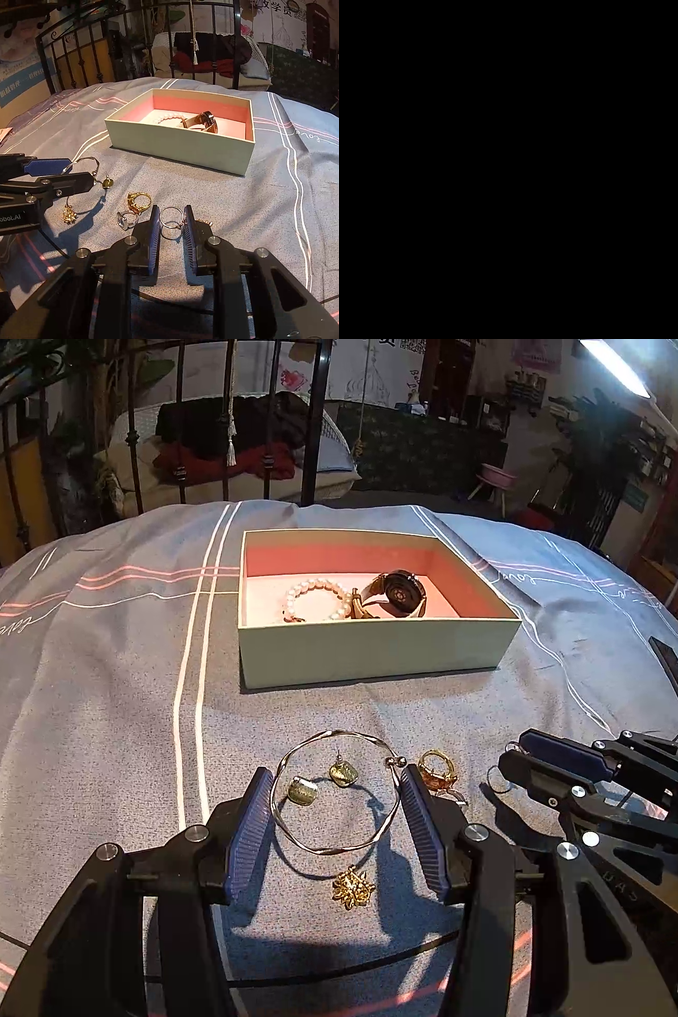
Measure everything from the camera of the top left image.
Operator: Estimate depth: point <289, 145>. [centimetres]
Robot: About 21.2 cm.
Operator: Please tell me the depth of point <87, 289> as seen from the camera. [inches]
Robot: 1.9 in, roughly.
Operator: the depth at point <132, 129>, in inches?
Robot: Maybe 7.9 in.
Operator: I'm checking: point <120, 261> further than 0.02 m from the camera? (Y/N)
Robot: Y
